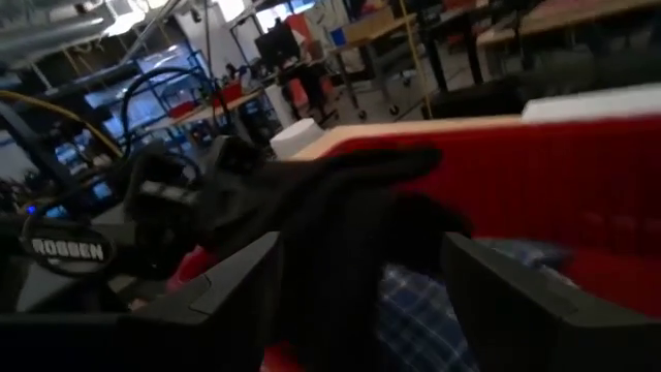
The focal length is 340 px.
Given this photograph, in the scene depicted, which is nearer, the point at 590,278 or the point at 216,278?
the point at 216,278

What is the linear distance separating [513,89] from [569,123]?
191.5 centimetres

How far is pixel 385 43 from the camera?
144.47 inches

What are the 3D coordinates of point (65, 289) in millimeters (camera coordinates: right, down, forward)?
(-713, 269, 895)

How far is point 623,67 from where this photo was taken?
197.7 centimetres

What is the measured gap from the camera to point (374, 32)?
3571 millimetres

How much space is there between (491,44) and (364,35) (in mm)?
1677

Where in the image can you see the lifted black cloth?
(351, 208)

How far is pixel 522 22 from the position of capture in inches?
81.98

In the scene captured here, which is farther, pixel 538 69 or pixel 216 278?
pixel 538 69

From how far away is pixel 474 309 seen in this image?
0.286 ft

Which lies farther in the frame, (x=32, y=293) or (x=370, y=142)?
(x=32, y=293)

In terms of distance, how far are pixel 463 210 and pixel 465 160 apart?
9.5 centimetres

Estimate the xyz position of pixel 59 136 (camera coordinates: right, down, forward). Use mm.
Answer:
(-847, -160, 1039)

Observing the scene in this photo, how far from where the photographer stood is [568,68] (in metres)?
2.183

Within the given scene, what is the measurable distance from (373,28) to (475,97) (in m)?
1.887

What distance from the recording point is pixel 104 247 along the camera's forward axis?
1.266ft

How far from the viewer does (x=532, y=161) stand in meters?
0.451
